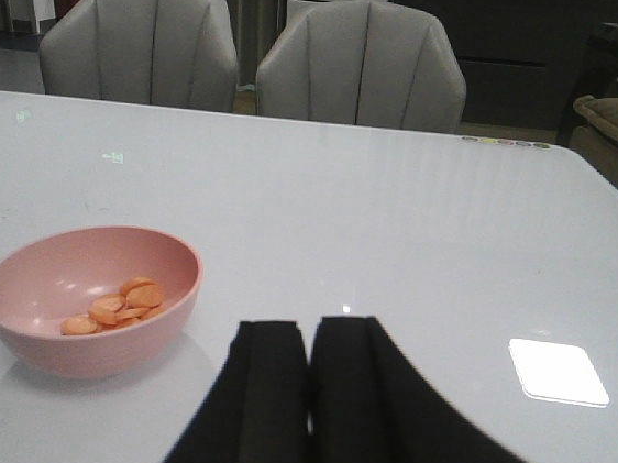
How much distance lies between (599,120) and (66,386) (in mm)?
1533

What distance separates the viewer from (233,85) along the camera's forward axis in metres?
1.26

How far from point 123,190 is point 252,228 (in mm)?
167

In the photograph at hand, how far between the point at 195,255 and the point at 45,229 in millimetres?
222

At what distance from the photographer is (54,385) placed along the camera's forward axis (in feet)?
1.14

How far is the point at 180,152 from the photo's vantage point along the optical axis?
738 mm

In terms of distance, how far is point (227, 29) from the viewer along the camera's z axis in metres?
1.28

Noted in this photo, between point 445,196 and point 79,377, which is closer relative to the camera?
point 79,377

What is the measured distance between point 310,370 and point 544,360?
0.37 metres

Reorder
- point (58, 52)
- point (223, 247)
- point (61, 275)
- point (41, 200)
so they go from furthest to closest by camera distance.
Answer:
point (58, 52)
point (41, 200)
point (223, 247)
point (61, 275)

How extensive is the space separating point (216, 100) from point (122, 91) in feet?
0.89

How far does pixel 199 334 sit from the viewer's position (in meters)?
0.40

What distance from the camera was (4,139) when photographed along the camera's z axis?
2.378ft

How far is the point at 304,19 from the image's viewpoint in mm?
1263

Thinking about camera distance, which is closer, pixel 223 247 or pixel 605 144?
pixel 223 247

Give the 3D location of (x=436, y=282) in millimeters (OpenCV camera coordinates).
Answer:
(115, 46, 499)

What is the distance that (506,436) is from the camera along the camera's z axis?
346 millimetres

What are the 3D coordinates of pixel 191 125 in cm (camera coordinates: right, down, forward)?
(-18.5, -16.7, 84.6)

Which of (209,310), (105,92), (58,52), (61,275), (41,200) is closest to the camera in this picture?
(61,275)

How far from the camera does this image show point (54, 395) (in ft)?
1.12

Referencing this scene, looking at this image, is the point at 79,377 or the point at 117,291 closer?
the point at 79,377

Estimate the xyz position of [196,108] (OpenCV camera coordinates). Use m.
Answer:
(-0.280, -0.306, 1.331)

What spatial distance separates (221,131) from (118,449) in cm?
59.0
